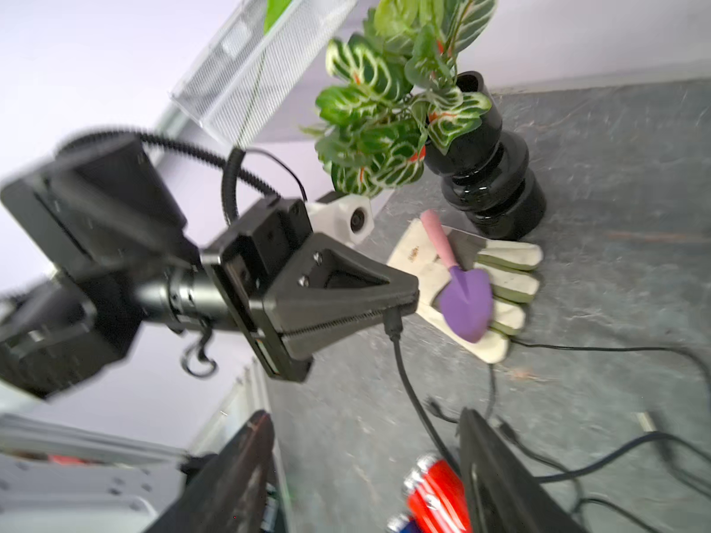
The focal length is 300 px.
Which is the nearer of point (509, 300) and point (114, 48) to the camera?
point (509, 300)

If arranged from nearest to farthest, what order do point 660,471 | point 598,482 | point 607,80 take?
1. point 660,471
2. point 598,482
3. point 607,80

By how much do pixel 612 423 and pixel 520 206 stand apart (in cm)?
21.5

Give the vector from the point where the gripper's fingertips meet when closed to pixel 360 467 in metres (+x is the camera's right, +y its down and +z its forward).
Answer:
(0.004, 0.192, 0.294)

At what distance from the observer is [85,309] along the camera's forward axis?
18.0 centimetres

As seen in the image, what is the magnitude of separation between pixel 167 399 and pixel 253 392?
0.199 metres

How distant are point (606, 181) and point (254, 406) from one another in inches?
27.17

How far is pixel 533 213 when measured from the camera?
1.181 ft

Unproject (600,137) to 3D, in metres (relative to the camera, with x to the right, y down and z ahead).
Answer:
(0.308, -0.151, 0.363)

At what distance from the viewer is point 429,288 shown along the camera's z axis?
1.420 feet

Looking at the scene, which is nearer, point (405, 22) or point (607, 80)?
point (405, 22)

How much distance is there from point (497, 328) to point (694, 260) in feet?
0.565

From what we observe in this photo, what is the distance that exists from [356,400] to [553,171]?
0.404m

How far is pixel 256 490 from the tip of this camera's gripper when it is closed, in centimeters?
3.4

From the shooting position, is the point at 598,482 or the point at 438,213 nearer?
the point at 598,482

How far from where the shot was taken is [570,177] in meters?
0.368

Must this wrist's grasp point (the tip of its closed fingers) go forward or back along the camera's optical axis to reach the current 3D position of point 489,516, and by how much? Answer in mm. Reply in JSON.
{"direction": "back", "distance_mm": 19}

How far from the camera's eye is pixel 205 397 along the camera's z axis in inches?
28.53

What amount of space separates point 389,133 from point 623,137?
1.020 feet

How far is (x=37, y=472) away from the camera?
1.008 ft

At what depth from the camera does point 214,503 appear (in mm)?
65

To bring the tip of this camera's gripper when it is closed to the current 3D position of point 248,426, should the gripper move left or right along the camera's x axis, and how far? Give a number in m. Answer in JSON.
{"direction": "left", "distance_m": 0.033}

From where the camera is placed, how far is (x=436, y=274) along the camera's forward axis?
435mm

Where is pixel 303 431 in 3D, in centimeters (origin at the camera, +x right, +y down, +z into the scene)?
(-8.4, 25.2, 49.8)

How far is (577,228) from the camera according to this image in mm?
333

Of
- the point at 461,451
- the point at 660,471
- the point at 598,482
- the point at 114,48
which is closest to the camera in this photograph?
the point at 461,451

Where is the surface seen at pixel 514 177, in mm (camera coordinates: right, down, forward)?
(176, -92, 324)
